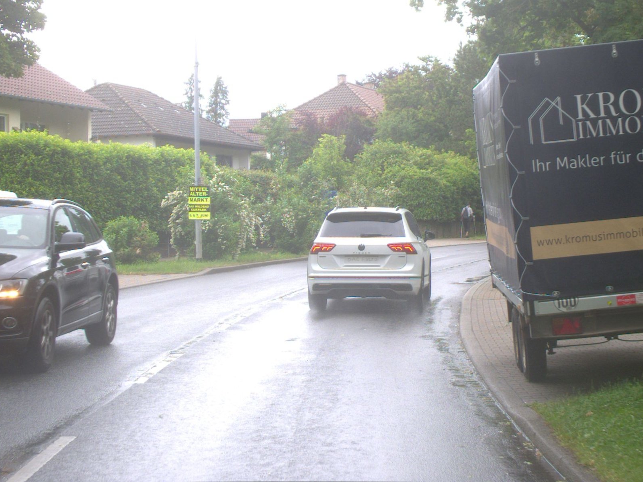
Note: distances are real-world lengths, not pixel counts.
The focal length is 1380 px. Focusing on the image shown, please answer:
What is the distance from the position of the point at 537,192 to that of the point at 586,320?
42.8 inches

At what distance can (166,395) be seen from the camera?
38.0ft

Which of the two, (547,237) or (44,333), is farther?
(44,333)

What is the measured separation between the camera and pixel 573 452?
873 cm

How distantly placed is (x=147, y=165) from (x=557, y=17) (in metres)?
13.5

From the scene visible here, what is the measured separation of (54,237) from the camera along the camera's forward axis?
14.9 metres

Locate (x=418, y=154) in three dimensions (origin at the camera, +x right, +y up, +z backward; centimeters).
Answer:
(459, 408, -6561)

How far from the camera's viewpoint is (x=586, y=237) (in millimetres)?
10956

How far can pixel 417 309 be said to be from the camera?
1998 cm

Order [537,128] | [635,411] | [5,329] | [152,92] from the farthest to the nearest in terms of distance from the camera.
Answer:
[152,92] → [5,329] → [537,128] → [635,411]

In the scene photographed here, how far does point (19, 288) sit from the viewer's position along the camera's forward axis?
1299cm

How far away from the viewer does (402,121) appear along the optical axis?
78.7 meters

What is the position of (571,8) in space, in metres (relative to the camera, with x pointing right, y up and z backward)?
(5.81, 5.36, -32.08)

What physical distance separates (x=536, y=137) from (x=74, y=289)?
5.31 m

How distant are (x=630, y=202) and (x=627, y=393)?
149cm

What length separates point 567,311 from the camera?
1095 cm

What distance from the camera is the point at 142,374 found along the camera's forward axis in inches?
510

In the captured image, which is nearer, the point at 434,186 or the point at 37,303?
the point at 37,303

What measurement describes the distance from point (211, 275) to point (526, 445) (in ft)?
73.6

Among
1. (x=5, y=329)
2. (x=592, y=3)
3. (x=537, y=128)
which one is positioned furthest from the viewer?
(x=592, y=3)

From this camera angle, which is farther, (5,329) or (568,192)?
(5,329)

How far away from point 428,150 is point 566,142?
5680cm

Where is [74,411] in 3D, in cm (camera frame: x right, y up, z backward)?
(-189, -130, -1049)
